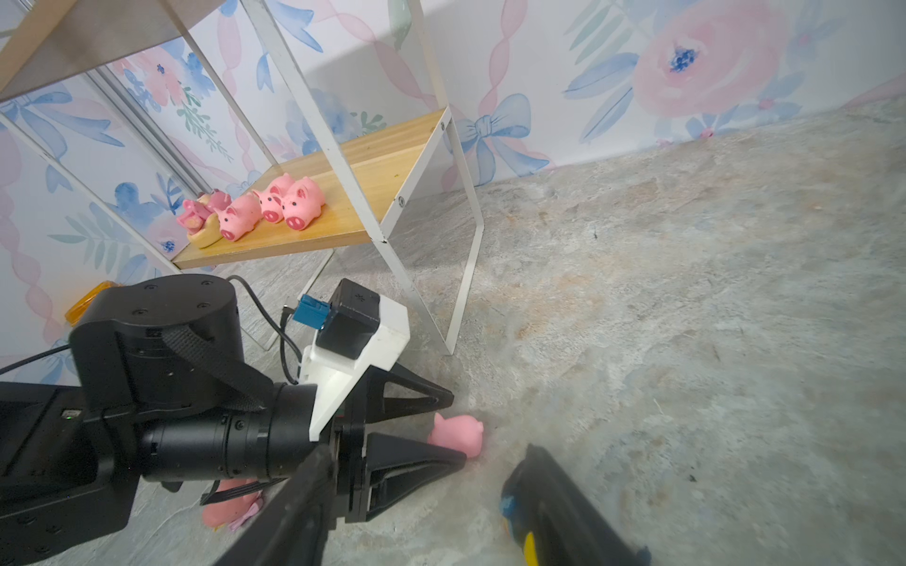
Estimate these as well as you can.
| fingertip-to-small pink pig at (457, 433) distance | 0.16 m |
